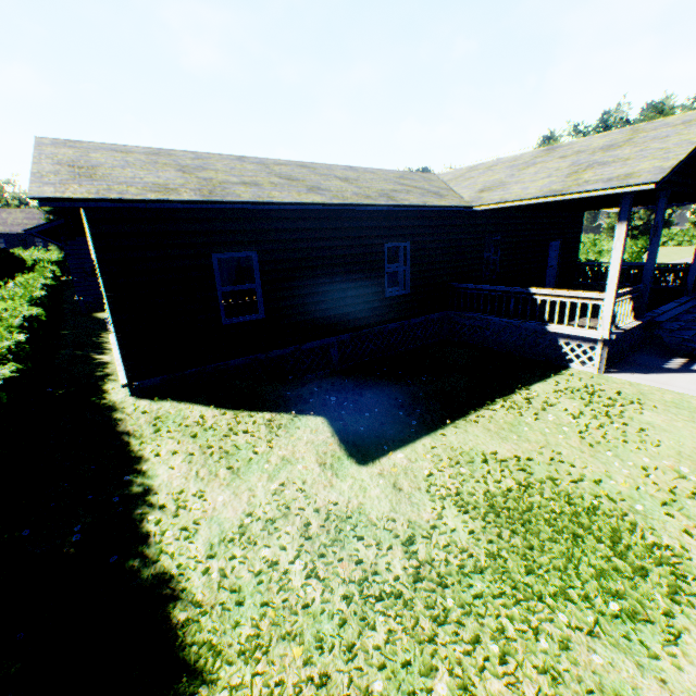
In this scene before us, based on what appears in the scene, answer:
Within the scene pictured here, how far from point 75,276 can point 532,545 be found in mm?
22316

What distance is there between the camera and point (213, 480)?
211 inches

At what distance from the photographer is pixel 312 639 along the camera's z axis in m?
3.33

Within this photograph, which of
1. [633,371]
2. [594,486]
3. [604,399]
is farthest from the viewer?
[633,371]

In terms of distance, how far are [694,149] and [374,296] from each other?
316 inches

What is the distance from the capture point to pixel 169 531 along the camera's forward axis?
4.45 m

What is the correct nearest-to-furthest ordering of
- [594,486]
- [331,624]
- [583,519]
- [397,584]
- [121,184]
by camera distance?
[331,624]
[397,584]
[583,519]
[594,486]
[121,184]

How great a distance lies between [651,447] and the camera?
5941mm

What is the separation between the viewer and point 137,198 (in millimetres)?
5570

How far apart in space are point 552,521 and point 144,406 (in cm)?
735

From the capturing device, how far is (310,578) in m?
3.94

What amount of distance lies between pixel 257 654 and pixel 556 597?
299 cm

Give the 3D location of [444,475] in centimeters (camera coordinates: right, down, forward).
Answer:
(151, 201, 546)

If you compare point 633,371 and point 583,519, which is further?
point 633,371

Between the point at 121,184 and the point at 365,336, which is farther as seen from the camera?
the point at 365,336

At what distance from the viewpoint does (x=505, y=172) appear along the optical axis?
12.4 meters

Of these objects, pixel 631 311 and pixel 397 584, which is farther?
pixel 631 311

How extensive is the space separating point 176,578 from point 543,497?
15.7 ft

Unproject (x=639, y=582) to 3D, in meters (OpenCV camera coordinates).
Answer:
(3.05, 2.45, 3.64)

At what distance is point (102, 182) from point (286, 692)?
302 inches

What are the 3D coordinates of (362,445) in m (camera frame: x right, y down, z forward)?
(0.26, 1.75, 6.25)

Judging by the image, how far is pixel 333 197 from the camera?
8156 millimetres

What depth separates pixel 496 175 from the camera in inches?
493
